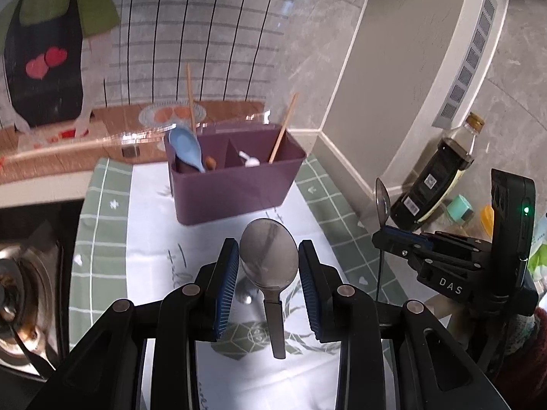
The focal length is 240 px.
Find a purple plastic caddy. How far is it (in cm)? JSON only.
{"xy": [228, 191], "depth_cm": 31.0}
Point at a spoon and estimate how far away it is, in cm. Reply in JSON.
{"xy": [267, 249], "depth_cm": 12.6}
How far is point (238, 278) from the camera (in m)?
0.288
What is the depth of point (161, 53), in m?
0.286
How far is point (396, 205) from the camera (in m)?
0.429
